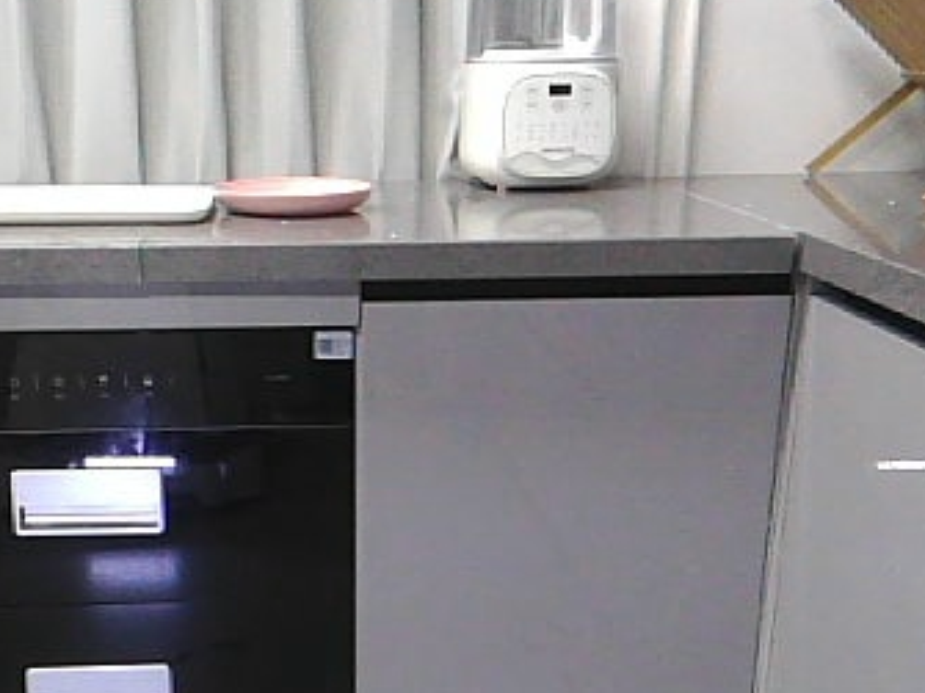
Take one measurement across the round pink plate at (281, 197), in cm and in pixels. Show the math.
Real span ≈ 18.2 cm
Edges: (216, 197), (368, 197)
Span in the image = 368 - 216 = 152 px
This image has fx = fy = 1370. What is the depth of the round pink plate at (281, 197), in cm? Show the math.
Depth = focal length · real span / span in the image = 1370 · 18.2 / 152 = 164.0 cm
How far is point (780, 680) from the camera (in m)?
1.493
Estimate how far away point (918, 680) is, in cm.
118.4
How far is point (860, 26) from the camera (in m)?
1.937
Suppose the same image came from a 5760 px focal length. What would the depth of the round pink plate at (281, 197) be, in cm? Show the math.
Depth = focal length · real span / span in the image = 5760 · 18.2 / 152 = 689.7 cm
